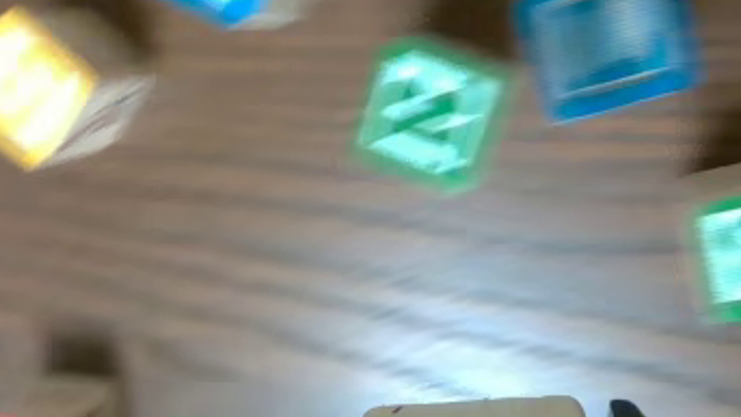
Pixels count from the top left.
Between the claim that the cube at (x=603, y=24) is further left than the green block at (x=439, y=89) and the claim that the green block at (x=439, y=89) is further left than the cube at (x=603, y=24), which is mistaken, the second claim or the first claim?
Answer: the first claim
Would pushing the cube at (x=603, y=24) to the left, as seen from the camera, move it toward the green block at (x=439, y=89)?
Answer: yes
